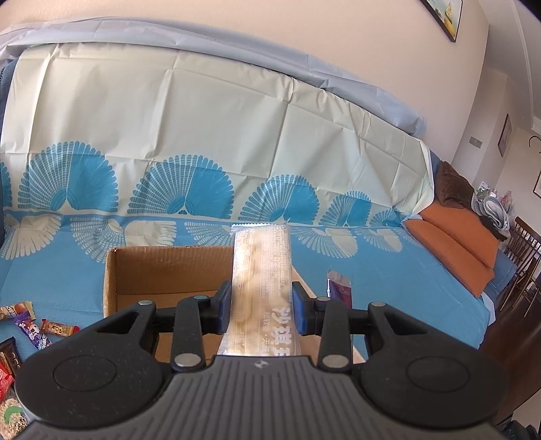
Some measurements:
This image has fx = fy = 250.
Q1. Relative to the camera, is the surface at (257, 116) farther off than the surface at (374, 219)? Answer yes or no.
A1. no

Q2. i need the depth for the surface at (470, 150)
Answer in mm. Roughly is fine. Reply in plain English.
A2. 2008 mm, roughly.

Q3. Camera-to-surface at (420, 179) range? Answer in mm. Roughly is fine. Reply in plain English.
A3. Estimated at 1080 mm.

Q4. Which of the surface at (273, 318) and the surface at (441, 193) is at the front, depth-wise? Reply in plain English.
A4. That's the surface at (273, 318).

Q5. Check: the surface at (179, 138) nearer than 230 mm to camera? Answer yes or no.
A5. no

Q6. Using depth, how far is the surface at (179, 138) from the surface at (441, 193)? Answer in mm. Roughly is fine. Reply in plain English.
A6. Best guess: 1237 mm.

